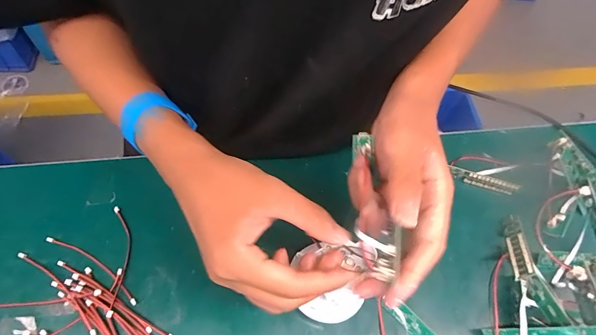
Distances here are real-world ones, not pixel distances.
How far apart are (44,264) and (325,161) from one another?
0.967ft

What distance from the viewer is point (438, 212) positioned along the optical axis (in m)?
0.23

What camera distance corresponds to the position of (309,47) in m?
0.25

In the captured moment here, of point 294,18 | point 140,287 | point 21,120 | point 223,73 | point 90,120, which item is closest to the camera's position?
point 294,18

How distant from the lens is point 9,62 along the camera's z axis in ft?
4.35

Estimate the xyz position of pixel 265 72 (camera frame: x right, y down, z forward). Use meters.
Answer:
(-0.025, -0.069, 0.261)

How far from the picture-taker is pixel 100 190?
1.120 feet

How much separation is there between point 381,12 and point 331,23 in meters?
0.03

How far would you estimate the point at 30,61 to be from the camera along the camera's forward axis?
136.0 cm

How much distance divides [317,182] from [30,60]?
1.54m

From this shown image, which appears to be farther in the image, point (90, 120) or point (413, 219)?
point (90, 120)

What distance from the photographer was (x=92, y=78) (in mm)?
320

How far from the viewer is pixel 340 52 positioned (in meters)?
0.26

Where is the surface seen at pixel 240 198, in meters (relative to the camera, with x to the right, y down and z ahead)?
(-0.037, 0.020, 0.218)

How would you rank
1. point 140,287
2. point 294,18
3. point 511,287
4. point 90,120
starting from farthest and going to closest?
point 90,120 > point 511,287 > point 140,287 > point 294,18

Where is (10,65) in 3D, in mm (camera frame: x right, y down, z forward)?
(-1145, -404, 1328)

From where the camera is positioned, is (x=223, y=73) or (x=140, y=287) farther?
(x=140, y=287)

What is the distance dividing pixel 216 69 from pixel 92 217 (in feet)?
0.65

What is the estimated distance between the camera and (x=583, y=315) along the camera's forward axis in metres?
0.32

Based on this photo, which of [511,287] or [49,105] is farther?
[49,105]

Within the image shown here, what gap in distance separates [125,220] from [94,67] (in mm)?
147

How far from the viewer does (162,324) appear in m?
0.29

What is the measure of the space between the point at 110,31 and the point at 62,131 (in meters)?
1.36
